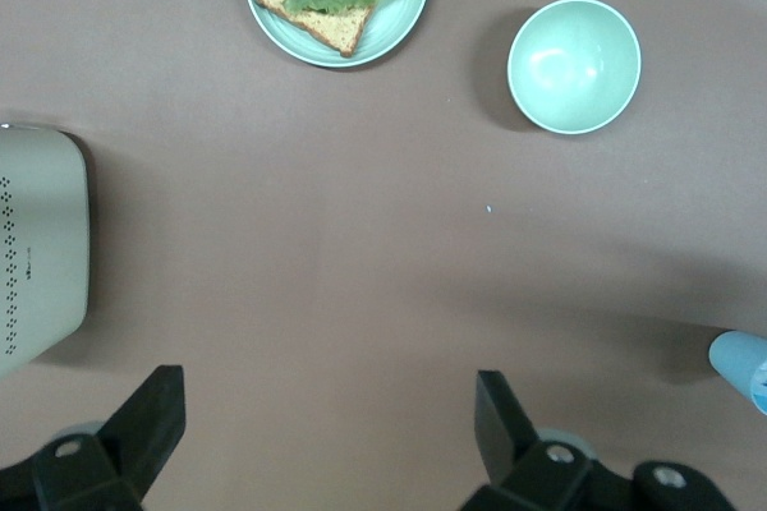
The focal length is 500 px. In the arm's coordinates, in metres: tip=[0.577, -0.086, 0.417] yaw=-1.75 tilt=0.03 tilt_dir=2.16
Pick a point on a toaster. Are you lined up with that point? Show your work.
Toaster: at (18, 182)
Where the gripper would land: (360, 224)
Offset right in the image: about -0.314 m
Offset up in the image: about 0.064 m
Image right, in the arm's axes = (cos(yaw), sin(yaw)) = (cos(-1.75), sin(-1.75)) = (-0.178, -0.984)
Image up, in the arm's axes = (-sin(yaw), cos(yaw)) = (0.984, -0.178)
Move = offset right * image right + offset up * image up = -0.314 * (-0.178, -0.984) + 0.064 * (0.984, -0.178) = (0.119, 0.298) m
Goal = tip + move = (0.577, -0.086) + (0.119, 0.298) = (0.696, 0.212) m
Length of the move = sqrt(0.119^2 + 0.298^2) = 0.321 m
Lined up (within 0.02 m)? 0.321 >= 0.02, so no
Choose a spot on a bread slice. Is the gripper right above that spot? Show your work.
Bread slice: at (339, 31)
Where the gripper would land: (360, 224)
Offset right in the image: about -0.017 m
Offset up in the image: about 0.214 m
Image right, in the arm's axes = (cos(yaw), sin(yaw)) = (cos(-1.75), sin(-1.75)) = (-0.178, -0.984)
Image up, in the arm's axes = (-sin(yaw), cos(yaw)) = (0.984, -0.178)
Move = offset right * image right + offset up * image up = -0.017 * (-0.178, -0.984) + 0.214 * (0.984, -0.178) = (0.214, -0.021) m
Goal = tip + move = (0.577, -0.086) + (0.214, -0.021) = (0.791, -0.107) m
Length of the move = sqrt(0.214^2 + (-0.021)^2) = 0.215 m
Lined up (within 0.02 m)? 0.215 >= 0.02, so no
